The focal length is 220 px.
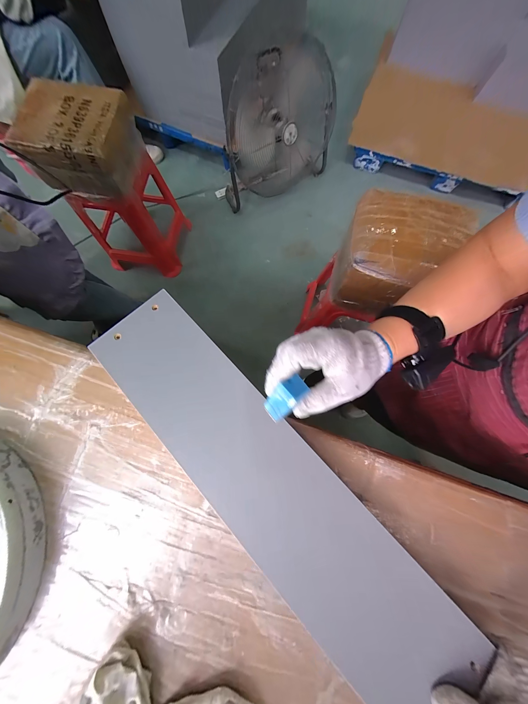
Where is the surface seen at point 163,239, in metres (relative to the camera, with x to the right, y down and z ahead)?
(-0.516, -0.582, 1.150)

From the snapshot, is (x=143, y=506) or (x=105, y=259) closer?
(x=143, y=506)

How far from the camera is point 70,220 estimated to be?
130.7 centimetres

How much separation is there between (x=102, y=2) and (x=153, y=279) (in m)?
1.271

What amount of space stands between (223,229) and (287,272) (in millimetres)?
468

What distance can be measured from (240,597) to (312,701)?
12.1cm

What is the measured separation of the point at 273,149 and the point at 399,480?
1.449 meters

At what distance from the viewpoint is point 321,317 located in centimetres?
86.9

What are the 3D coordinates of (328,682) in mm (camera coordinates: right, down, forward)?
(70, 356, 240)

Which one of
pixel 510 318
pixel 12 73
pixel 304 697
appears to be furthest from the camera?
pixel 12 73

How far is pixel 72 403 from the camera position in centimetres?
29.5

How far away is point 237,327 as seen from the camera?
4.092ft

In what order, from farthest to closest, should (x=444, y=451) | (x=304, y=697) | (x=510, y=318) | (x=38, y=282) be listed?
(x=38, y=282) > (x=444, y=451) > (x=510, y=318) > (x=304, y=697)

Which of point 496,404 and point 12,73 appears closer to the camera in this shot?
point 496,404

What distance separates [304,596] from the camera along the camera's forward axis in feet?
0.892

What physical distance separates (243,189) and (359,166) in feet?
2.638

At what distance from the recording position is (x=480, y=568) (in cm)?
27.0

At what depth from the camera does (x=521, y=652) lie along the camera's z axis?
21.5 cm

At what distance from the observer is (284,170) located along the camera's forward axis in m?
1.441

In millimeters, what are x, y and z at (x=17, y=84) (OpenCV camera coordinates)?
(-1148, -1247, 1042)

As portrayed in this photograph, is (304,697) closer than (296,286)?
Yes

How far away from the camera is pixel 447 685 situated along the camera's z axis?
0.214 meters

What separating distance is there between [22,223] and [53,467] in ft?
1.723
